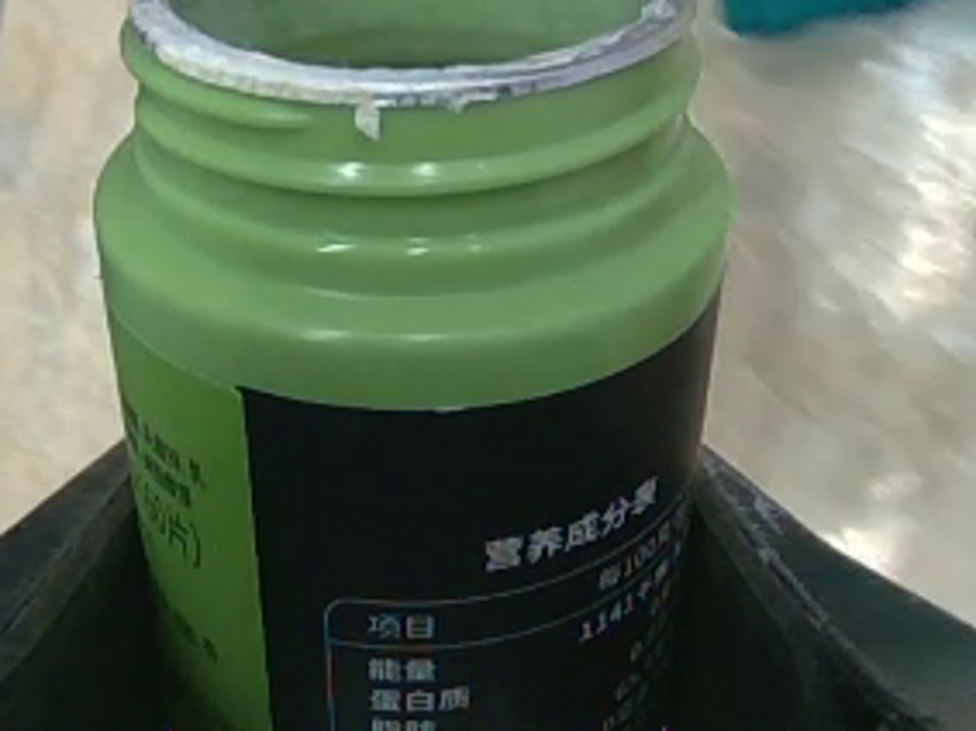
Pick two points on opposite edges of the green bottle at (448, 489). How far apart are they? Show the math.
Physical size ≈ 4.5 cm
Endpoints: (133, 447), (687, 521)
Size in the image = √((687 - 133)² + (521 - 447)²) = 559 px
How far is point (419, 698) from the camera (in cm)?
10.5
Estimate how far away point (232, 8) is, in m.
0.108
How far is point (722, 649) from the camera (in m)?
0.112
